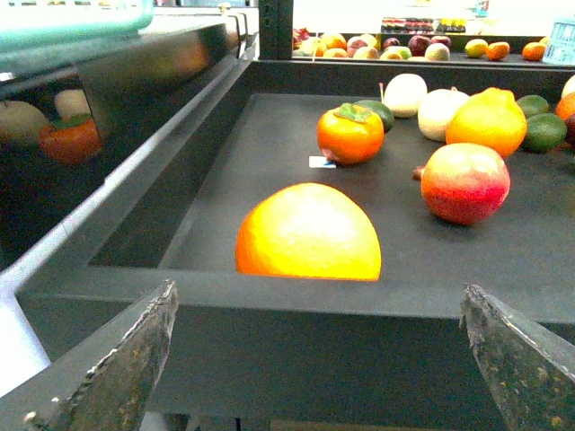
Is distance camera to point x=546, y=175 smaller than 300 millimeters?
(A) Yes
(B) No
(B) No
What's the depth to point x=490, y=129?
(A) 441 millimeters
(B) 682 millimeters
(A) 441 millimeters
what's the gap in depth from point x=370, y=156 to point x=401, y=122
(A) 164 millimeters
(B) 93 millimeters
(A) 164 millimeters
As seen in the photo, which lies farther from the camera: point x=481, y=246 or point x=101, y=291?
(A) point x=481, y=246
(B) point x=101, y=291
(A) point x=481, y=246
